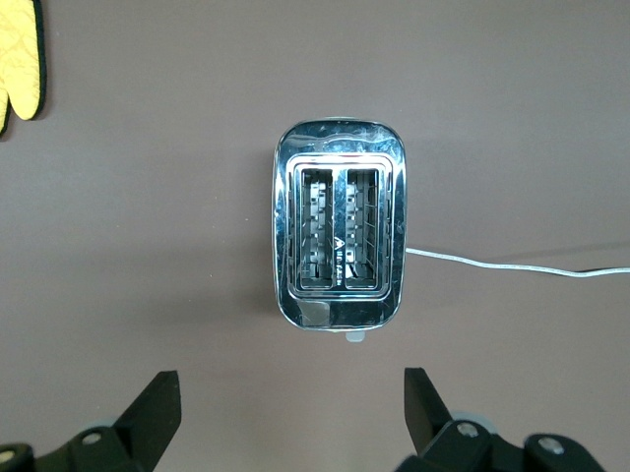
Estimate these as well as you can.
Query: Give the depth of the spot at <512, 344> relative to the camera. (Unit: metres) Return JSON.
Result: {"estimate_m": 0.64}
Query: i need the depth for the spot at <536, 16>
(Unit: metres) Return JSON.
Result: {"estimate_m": 0.57}
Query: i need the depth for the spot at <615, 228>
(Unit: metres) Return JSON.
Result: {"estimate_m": 0.61}
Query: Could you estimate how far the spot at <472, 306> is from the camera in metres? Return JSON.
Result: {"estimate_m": 0.63}
